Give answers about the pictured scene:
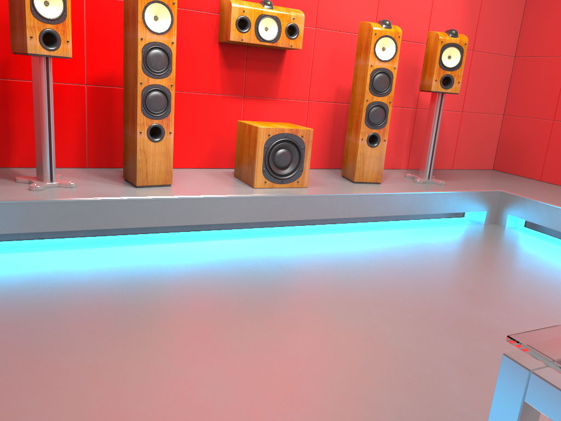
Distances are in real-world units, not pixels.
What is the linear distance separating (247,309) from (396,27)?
2.16 metres

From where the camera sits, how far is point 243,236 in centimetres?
277

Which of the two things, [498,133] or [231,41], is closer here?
[231,41]

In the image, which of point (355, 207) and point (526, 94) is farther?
point (526, 94)

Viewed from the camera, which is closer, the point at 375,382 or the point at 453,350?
the point at 375,382

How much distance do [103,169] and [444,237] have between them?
7.18ft

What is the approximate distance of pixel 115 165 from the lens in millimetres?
3077

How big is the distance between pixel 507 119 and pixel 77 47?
355cm

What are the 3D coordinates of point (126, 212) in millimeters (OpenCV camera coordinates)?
(-758, 12, 2397)

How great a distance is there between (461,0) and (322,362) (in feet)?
11.1

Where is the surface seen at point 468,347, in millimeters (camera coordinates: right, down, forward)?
(675, 492, 1743)

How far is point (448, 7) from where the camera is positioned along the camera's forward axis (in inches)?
150

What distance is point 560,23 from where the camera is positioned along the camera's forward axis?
386 centimetres

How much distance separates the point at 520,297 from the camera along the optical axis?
7.34 ft

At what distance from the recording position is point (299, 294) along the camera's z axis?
2.07 meters

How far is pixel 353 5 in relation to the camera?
3.47 m

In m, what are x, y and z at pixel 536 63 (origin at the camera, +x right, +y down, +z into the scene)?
(2.14, -1.23, 4.07)

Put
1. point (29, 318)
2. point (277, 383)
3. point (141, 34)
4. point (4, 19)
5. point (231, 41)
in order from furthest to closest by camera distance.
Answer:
point (231, 41) → point (4, 19) → point (141, 34) → point (29, 318) → point (277, 383)

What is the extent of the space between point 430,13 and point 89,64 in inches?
100

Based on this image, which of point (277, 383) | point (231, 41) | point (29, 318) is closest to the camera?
point (277, 383)

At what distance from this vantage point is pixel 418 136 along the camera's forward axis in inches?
159

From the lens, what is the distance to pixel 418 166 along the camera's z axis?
412cm

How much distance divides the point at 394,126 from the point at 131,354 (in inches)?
117
